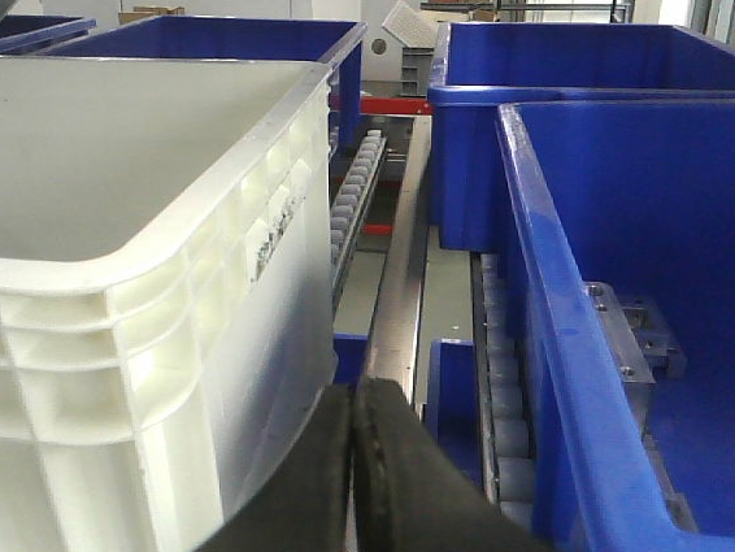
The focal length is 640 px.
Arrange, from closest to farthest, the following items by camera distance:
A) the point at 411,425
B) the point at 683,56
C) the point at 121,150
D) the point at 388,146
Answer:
the point at 411,425
the point at 121,150
the point at 683,56
the point at 388,146

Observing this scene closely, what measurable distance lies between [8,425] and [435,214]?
53.8 cm

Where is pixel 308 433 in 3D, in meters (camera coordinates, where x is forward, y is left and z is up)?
(0.097, 0.009, -0.024)

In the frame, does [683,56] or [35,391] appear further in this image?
[683,56]

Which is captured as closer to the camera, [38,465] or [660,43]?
[38,465]

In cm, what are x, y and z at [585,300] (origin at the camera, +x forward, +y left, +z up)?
(26.6, -8.8, -1.0)

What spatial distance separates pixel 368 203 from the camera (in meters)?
0.90

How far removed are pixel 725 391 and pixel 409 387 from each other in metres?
0.24

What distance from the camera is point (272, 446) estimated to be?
0.37 metres

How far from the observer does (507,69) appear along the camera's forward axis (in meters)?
0.99

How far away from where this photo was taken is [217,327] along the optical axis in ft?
0.85

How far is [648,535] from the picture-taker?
0.16 metres

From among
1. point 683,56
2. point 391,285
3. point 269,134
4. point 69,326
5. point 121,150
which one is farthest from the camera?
point 683,56

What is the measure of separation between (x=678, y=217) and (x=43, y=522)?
1.815ft

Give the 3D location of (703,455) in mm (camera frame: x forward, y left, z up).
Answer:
(420, -212, -113)

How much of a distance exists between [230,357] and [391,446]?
0.20 metres

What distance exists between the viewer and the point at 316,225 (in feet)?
1.36

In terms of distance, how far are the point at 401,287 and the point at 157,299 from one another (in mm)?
369

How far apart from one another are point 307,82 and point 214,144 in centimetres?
9.3

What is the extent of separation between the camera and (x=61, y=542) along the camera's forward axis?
0.759 ft

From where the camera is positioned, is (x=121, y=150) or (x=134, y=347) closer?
(x=134, y=347)

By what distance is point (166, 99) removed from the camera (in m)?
0.43

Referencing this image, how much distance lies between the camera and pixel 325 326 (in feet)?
1.56
